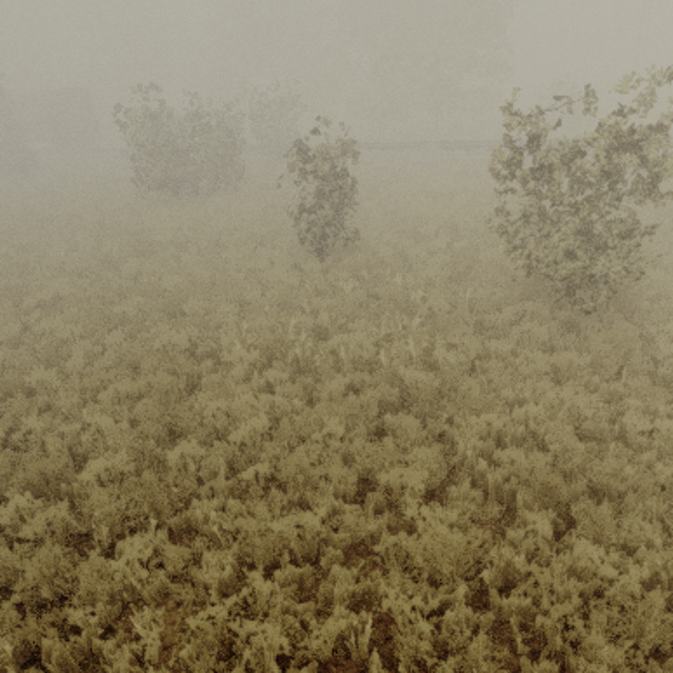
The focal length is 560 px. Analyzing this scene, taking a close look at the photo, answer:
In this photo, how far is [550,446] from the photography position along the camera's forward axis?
7.13m

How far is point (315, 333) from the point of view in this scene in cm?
1110

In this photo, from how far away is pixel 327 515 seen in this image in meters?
6.24

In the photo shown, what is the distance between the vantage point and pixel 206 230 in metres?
18.2

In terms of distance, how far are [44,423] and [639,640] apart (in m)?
8.18

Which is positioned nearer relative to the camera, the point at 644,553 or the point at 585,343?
the point at 644,553

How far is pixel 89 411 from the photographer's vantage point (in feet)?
28.0

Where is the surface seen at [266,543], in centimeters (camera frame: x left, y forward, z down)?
(77, 585, 229)

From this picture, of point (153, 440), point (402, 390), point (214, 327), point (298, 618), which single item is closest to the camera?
point (298, 618)

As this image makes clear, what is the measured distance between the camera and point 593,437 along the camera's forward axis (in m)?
7.70

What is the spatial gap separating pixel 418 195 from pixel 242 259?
861 centimetres

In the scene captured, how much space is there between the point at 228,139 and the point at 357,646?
24.8 m

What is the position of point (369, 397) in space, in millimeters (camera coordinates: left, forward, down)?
(-482, 8466, 971)

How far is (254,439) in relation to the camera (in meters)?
7.37

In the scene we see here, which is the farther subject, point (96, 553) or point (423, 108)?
point (423, 108)

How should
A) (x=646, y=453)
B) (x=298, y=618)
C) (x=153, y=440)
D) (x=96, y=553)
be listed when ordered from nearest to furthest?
(x=298, y=618), (x=96, y=553), (x=646, y=453), (x=153, y=440)

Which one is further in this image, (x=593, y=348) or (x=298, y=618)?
(x=593, y=348)

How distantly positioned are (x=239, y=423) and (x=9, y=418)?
12.9ft
